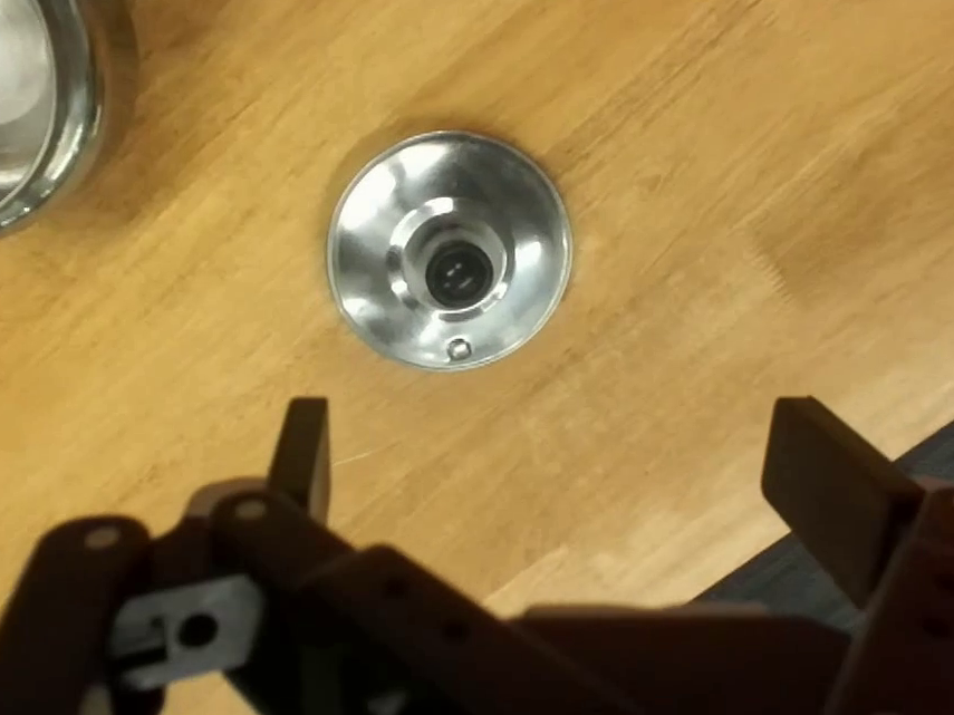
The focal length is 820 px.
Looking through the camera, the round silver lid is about 302 millimeters away.
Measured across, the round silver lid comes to 93 millimeters.
